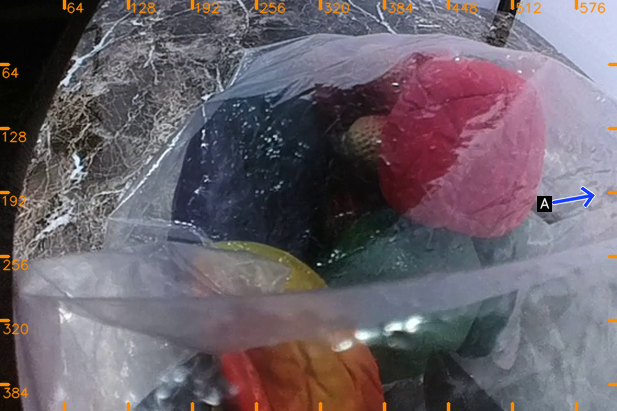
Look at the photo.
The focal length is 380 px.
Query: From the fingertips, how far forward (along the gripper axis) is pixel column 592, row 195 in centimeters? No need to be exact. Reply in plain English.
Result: 15 cm.
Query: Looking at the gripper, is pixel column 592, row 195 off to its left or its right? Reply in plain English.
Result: Pretty sure it's right.
